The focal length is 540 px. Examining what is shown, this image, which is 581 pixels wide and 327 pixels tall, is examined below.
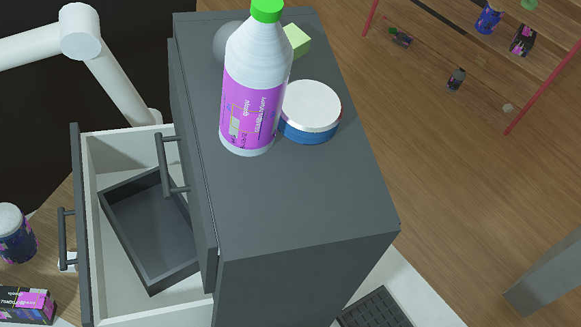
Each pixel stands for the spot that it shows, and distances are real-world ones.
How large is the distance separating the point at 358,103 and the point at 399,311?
140.6 centimetres

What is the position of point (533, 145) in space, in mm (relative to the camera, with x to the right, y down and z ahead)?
(1099, -83, 2431)

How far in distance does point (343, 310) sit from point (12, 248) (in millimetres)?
647

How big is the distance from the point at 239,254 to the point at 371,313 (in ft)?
1.995

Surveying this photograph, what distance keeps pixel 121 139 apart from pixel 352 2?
211.2 cm

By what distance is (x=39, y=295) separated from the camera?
94.6 cm

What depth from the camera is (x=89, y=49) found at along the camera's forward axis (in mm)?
848

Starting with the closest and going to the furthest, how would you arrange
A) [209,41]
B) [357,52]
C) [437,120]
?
[209,41] → [437,120] → [357,52]

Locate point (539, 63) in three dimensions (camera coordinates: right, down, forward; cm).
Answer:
(102.4, -41.0, 220.9)

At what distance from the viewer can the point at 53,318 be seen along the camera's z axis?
101.1cm

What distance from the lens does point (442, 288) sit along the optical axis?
1968mm

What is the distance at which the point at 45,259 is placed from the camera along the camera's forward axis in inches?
42.25

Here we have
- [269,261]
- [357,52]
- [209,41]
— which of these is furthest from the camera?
[357,52]

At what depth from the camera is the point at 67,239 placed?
3.618 feet

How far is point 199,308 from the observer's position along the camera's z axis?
769 mm

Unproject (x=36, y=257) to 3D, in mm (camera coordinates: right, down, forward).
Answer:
(-506, 188, 1073)

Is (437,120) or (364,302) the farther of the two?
(437,120)

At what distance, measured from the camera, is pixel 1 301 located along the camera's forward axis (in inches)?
36.64

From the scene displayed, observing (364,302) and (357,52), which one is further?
(357,52)

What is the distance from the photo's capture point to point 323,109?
0.663 meters

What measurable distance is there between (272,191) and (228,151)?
0.074 m

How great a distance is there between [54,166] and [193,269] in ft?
2.759

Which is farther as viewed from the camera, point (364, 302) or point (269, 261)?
point (364, 302)
